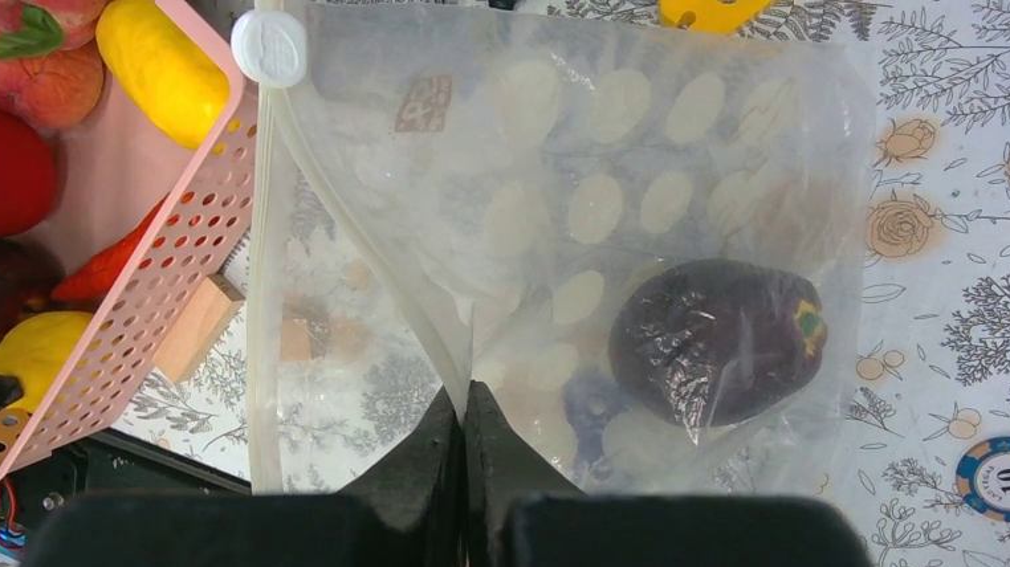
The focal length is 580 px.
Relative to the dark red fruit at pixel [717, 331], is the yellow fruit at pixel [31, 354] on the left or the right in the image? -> left
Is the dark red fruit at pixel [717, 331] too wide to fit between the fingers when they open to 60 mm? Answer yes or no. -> yes
